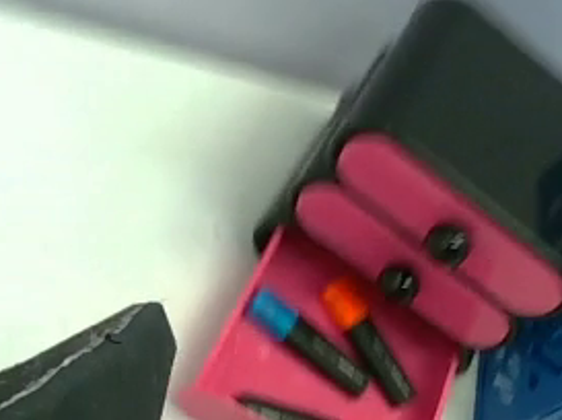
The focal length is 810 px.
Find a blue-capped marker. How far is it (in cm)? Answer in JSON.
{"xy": [283, 324], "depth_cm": 58.0}
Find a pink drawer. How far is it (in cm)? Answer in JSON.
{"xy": [328, 215], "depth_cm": 55.7}
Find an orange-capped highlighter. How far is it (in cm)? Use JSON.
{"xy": [346, 307], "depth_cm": 61.4}
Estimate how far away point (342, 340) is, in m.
0.616
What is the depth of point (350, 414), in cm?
59.5
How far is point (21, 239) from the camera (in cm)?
53.0
